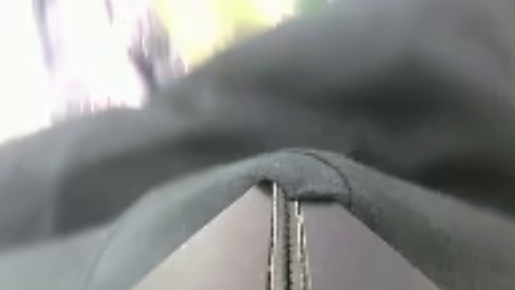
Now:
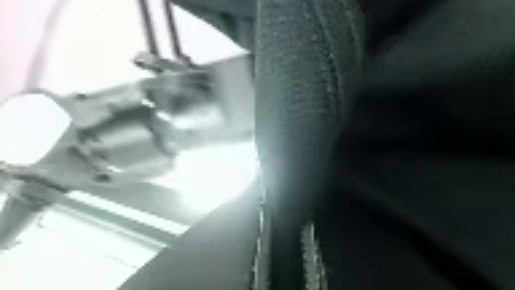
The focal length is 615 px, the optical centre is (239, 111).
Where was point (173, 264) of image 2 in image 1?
on the gripper
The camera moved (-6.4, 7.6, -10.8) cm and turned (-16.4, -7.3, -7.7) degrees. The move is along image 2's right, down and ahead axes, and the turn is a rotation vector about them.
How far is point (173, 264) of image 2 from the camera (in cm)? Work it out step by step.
In image 1: it moves with the camera, so can't triangulate
Depth by eye ≈ 11.8 cm
